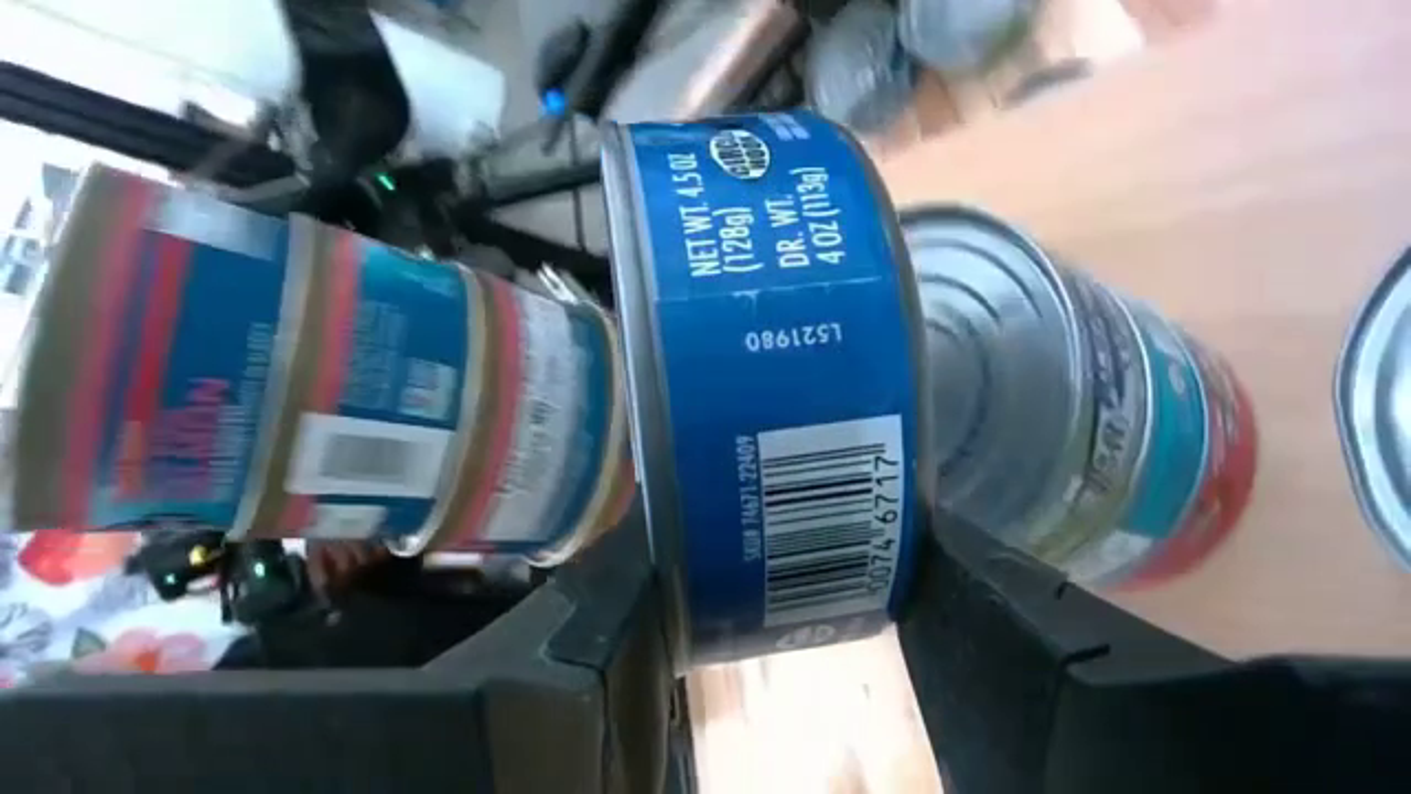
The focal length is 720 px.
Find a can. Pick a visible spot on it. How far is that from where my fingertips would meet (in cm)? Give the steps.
Where the fingertips would meet: at (786, 525), depth ~ 10.9 cm
Can: at (761, 267), depth ~ 7.8 cm
Ahead = object depth - fingertip depth = 7.8 - 10.9 = -3.1 cm
Right of the fingertips ~ -0.6 cm
Down from the fingertips ~ -3.3 cm
Total distance = sqrt(ahead**2 + right**2 + down**2) = sqrt((-3.1)**2 + (-0.6)**2 + (-3.3)**2) = 4.6 cm
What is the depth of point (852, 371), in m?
0.078
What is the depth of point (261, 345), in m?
0.150
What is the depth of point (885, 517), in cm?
8.3
